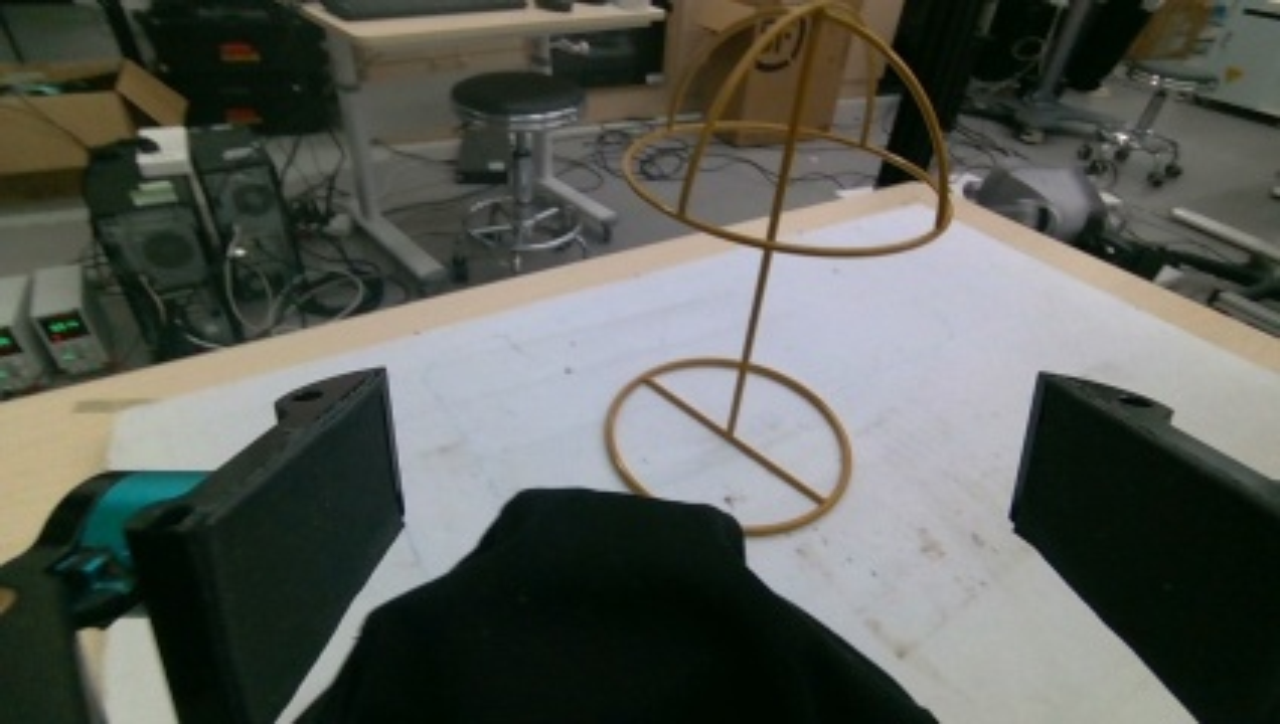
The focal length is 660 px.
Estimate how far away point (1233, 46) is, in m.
3.613
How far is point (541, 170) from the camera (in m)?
2.126
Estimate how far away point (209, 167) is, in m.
1.431
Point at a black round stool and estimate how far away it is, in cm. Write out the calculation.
Location: (520, 101)
Edge pixels: (518, 73), (522, 251)
Span in the image = sqrt((522 - 518)^2 + (251 - 73)^2) = 178 px
Physical span: about 43.1 cm
Depth = focal length * physical span / span in the image = 660 * 43.1 / 178 = 159.8 cm
